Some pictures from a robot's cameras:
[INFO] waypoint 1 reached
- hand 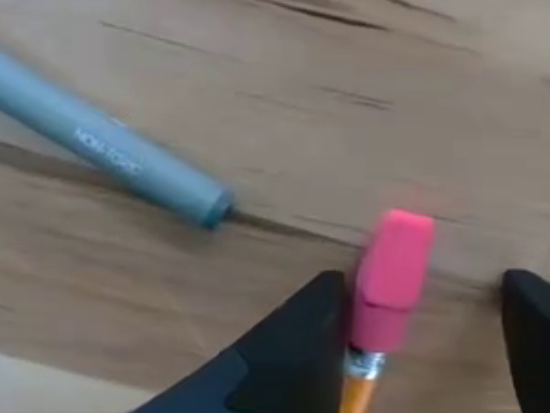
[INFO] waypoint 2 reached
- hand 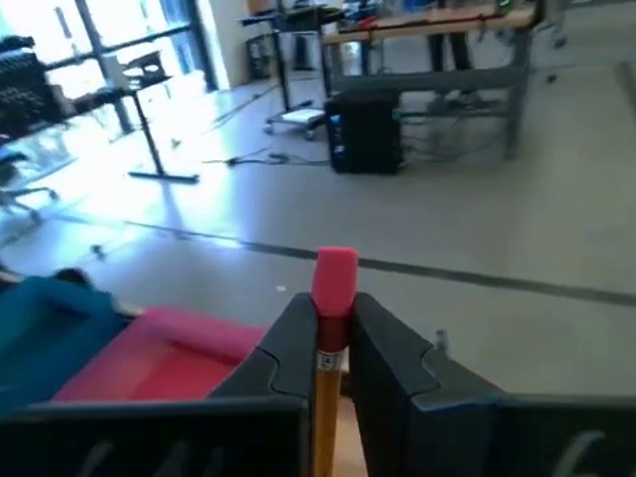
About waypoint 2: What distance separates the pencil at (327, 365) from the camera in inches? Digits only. 4.0
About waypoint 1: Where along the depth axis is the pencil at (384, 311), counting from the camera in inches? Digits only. 4.1
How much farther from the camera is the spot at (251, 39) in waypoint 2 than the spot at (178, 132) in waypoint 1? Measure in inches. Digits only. 202.3
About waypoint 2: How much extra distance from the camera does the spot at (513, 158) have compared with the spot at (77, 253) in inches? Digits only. 16.1
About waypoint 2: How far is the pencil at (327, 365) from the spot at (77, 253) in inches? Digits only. 111.9
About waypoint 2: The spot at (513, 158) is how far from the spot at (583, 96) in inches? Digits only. 58.5
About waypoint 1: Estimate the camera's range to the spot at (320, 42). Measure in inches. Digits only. 3.6
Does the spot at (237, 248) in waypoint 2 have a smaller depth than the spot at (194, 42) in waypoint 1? Nope.
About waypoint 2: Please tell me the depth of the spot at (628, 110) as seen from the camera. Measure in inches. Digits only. 134.0
